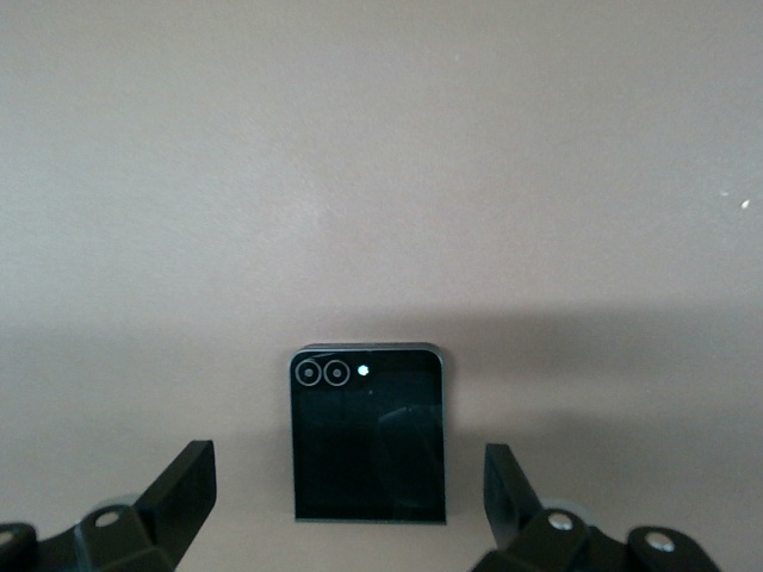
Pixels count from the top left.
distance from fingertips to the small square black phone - 2.2 inches.
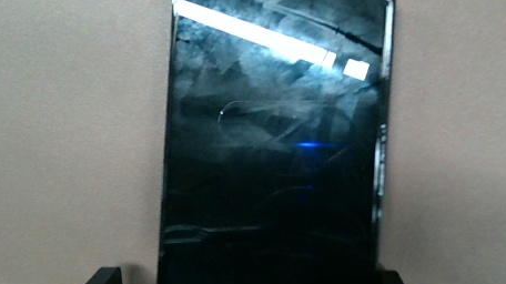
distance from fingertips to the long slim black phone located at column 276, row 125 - 2.6 inches.
